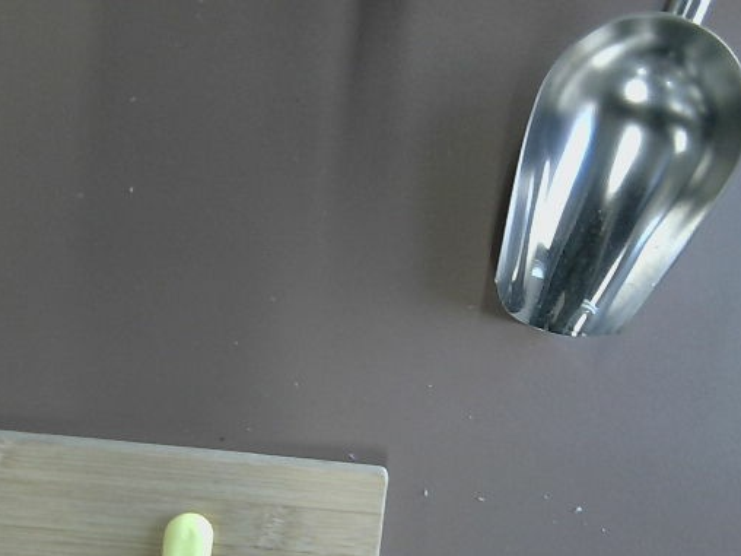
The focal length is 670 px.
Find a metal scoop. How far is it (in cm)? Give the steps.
Pixel: (638, 127)
Edges: (524, 139), (721, 188)
Size in pixels = √((721 - 524)² + (188 - 139)²) = 203 px
Real size ≈ 9.5 cm
Depth = focal length · real size / size in pixels = 670 · 9.5 / 203 = 31.4 cm
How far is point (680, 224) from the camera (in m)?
0.320
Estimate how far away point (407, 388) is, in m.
0.342
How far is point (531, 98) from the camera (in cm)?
33.3
